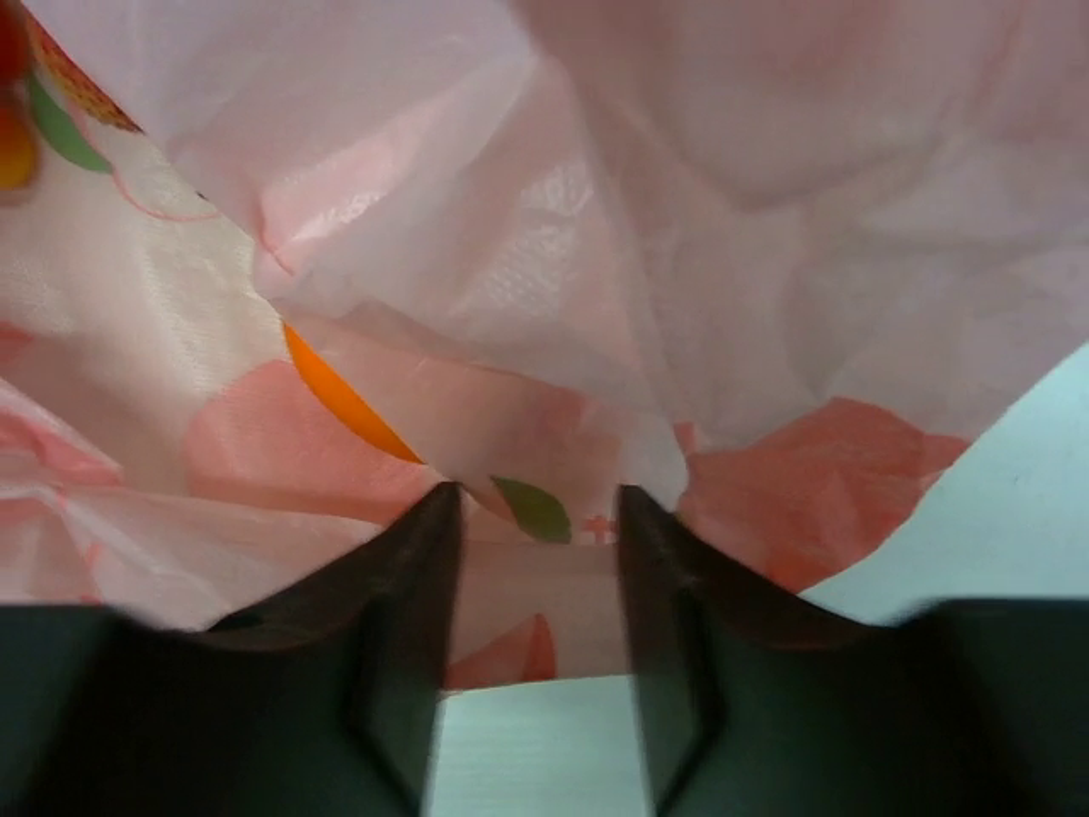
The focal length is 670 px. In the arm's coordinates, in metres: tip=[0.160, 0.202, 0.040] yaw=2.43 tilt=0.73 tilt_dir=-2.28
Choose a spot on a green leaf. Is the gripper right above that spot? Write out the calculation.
Green leaf: at (538, 511)
Spot straight below the gripper: (540, 480)
Offset right in the image ≈ -0.001 m
Offset up in the image ≈ -0.009 m
Image right, in the arm's axes = (cos(yaw), sin(yaw)) = (cos(2.43), sin(2.43)) = (-0.757, 0.653)
Image up, in the arm's axes = (-sin(yaw), cos(yaw)) = (-0.653, -0.757)
Move = offset right × image right + offset up × image up = -0.001 × (-0.757, 0.653) + (-0.009) × (-0.653, -0.757) = (0.007, 0.006) m
New position = tip + move = (0.160, 0.202) + (0.007, 0.006) = (0.167, 0.208) m
Distance to move = √(0.007² + 0.006²) = 0.009 m
Lined up (within 0.02 m)? 0.009 < 0.02, so yes
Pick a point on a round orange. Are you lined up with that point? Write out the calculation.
Round orange: at (327, 383)
Spot straight below the gripper: (540, 480)
Offset right in the image ≈ -0.051 m
Offset up in the image ≈ 0.025 m
Image right, in the arm's axes = (cos(yaw), sin(yaw)) = (cos(2.43), sin(2.43)) = (-0.757, 0.653)
Image up, in the arm's axes = (-sin(yaw), cos(yaw)) = (-0.653, -0.757)
Move = offset right × image right + offset up × image up = -0.051 × (-0.757, 0.653) + 0.025 × (-0.653, -0.757) = (0.022, -0.052) m
New position = tip + move = (0.160, 0.202) + (0.022, -0.052) = (0.182, 0.150) m
Distance to move = √(0.022² + (-0.052)²) = 0.056 m
Lined up (within 0.02 m)? 0.056 ≥ 0.02, so no
